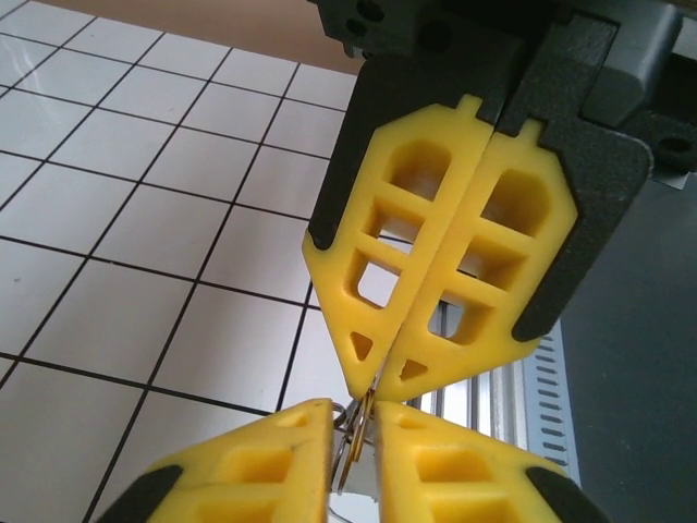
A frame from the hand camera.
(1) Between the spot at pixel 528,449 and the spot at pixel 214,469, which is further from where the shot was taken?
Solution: the spot at pixel 528,449
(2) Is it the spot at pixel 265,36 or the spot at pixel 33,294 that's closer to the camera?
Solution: the spot at pixel 33,294
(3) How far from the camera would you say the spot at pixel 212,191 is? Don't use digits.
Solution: eighteen inches
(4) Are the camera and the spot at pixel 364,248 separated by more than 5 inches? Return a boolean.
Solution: false
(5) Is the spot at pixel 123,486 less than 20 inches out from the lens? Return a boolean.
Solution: true
